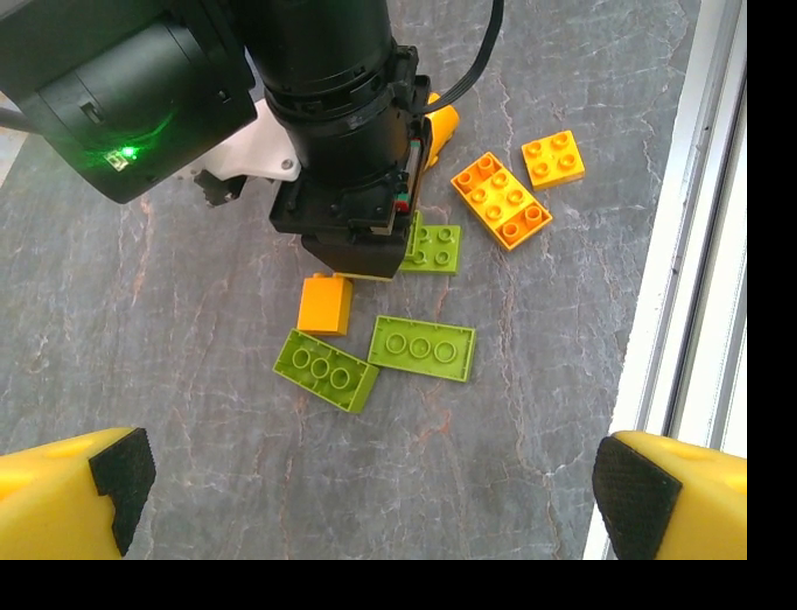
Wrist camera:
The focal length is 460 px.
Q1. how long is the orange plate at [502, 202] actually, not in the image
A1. about 2.4 in

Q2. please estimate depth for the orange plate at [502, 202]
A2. about 11.2 in

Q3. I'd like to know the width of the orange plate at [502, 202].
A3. about 1.3 in

